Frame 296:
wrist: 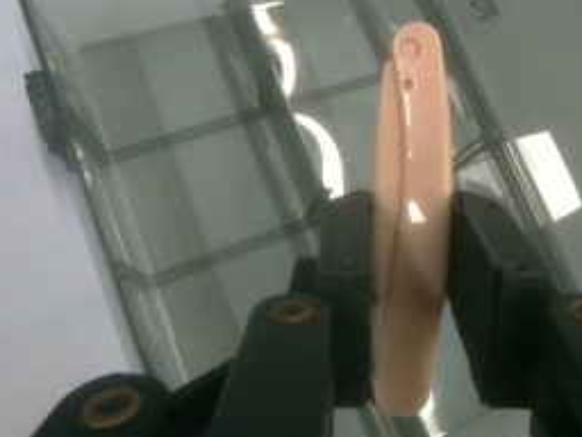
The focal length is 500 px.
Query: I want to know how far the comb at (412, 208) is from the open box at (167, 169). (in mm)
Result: 128 millimetres
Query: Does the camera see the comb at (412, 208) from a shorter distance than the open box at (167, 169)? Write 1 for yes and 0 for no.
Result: 1
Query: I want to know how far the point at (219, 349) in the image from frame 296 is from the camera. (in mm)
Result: 181 millimetres
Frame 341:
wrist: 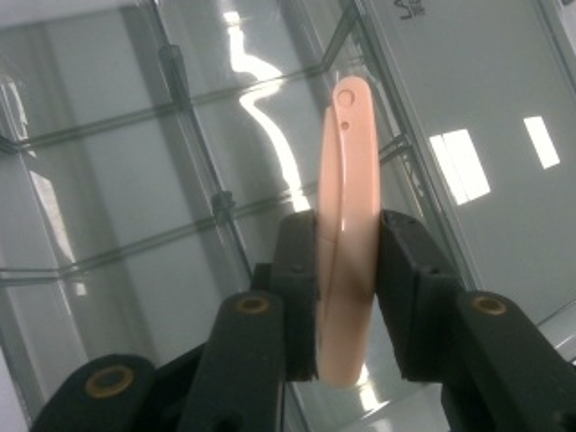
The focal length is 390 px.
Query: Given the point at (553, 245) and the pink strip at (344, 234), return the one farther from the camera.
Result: the point at (553, 245)
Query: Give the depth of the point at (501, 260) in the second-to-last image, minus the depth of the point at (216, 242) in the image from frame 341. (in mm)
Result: -84 millimetres
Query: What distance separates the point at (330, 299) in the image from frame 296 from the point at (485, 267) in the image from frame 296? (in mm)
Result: 24 millimetres
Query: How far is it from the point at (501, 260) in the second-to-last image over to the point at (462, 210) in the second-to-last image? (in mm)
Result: 17 millimetres
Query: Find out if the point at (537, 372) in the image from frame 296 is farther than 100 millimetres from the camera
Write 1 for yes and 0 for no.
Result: 0
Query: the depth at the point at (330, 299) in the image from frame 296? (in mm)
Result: 72 millimetres
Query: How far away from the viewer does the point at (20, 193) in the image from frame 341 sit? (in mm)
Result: 146 millimetres
